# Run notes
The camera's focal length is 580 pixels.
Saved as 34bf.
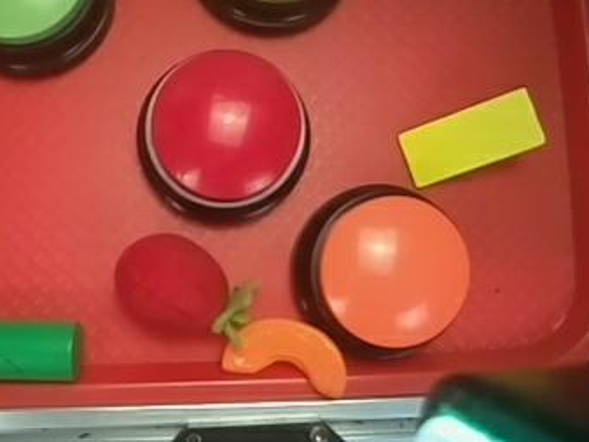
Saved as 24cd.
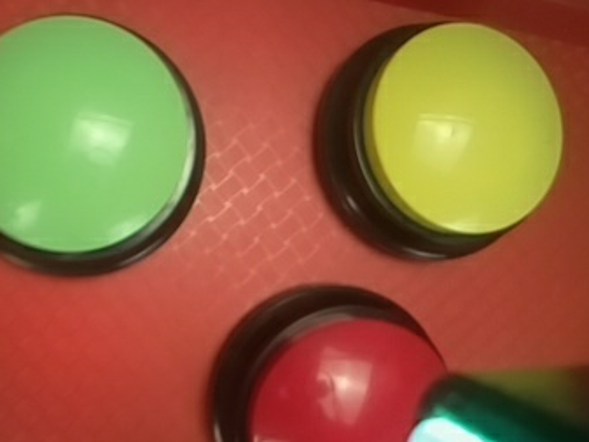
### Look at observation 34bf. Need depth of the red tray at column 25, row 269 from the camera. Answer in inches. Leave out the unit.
10.7

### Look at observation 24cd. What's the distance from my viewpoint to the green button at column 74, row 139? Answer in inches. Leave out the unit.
6.4

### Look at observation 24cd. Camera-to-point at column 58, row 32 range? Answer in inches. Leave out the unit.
6.4

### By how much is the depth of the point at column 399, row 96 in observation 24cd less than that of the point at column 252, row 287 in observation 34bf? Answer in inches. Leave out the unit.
3.6

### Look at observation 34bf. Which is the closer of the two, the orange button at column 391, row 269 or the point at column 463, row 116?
orange button at column 391, row 269

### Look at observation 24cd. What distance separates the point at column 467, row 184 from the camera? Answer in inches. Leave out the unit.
7.6

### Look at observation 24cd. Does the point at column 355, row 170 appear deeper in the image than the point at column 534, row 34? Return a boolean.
False

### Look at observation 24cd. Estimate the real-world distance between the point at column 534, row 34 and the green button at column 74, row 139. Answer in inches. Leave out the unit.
7.2

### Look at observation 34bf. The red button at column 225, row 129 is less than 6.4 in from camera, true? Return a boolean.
False

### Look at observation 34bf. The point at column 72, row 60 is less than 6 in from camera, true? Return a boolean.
False

